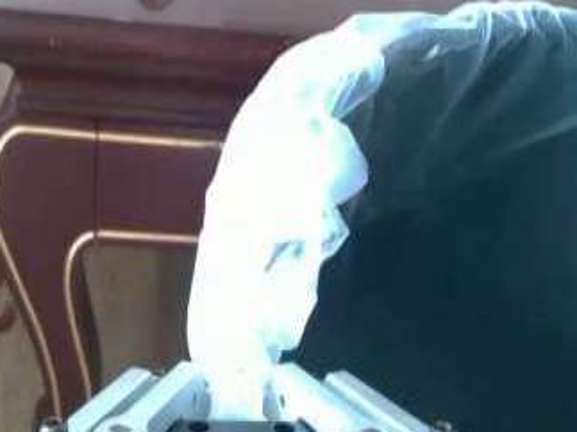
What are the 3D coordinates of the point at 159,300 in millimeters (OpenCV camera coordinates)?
(-235, 114, 1031)

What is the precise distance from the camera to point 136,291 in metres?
1.031

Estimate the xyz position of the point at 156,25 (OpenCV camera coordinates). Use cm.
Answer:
(-11.8, -12.7, 49.6)

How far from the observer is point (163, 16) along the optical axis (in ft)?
1.658

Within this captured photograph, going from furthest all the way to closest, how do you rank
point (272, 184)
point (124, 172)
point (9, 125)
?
point (124, 172) > point (9, 125) > point (272, 184)

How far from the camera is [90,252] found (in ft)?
3.381

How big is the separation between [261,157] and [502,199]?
0.126m

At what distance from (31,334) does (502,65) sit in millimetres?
599

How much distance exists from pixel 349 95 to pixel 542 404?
0.147 meters

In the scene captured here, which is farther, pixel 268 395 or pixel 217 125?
pixel 217 125

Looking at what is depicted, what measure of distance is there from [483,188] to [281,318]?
0.127 meters

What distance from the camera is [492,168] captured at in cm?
25.1

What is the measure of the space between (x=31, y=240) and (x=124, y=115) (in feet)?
0.515

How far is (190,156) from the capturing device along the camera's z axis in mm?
593

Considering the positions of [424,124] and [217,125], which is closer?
[424,124]

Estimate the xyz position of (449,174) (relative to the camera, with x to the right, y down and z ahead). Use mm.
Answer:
(64, -13, 247)

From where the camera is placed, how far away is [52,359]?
0.680 meters

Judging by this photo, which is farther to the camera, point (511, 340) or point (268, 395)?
point (511, 340)

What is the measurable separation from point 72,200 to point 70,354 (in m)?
0.172

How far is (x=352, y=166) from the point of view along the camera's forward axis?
0.586 ft

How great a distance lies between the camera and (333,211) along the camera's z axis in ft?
0.558

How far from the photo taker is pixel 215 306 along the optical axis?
0.547 feet

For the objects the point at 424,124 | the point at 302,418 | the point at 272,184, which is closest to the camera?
the point at 302,418
